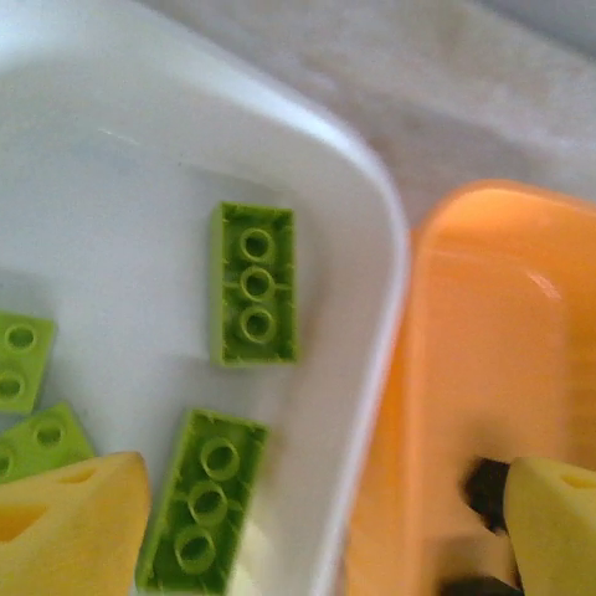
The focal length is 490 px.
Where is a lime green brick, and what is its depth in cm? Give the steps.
Position in the image: (191, 540)
Opposite edges: (161, 496), (244, 518)
Apparent span = sqrt((244 - 161)^2 + (518 - 496)^2) = 86 px
True span: about 3.1 cm
Depth = focal length * true span / apparent span = 490 * 3.1 / 86 = 17.7 cm
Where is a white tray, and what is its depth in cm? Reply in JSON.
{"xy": [96, 127], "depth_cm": 18.6}
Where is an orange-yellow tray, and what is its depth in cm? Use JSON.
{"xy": [543, 347], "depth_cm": 28.0}
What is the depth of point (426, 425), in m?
0.243
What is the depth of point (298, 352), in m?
0.210
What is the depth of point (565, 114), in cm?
32.2
